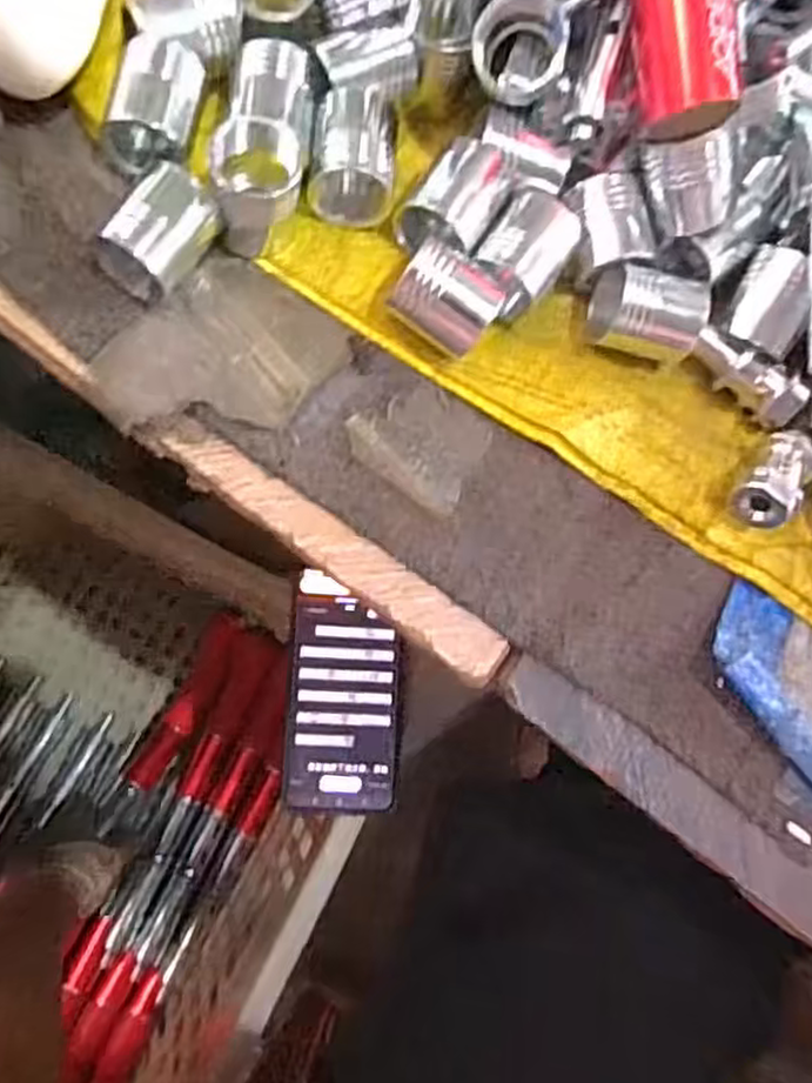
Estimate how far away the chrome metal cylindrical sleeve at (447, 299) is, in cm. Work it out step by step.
Edges: (406, 264), (489, 329)
True size parallel to the image plane ≈ 3.6 cm
Size in the image = √((489 − 406)² + (329 − 264)²) = 105 px
Focal length ≈ 810 px
Distance = focal length × true size ÷ size in the image = 810 × 3.6 ÷ 105 = 27.8 cm
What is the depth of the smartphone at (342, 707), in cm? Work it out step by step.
Edges: (333, 579), (319, 813)
True size parallel to the image plane ≈ 15.3 cm
Size in the image = √((333 − 319)² + (813 − 579)²) = 234 px
Distance = focal length × true size ÷ size in the image = 810 × 15.3 ÷ 234 = 53.0 cm
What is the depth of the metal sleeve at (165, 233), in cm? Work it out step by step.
Edges: (199, 182), (115, 285)
True size parallel to the image plane ≈ 4.3 cm
Size in the image = √((199 − 115)² + (285 − 182)²) = 133 px
Distance = focal length × true size ÷ size in the image = 810 × 4.3 ÷ 133 = 26.2 cm
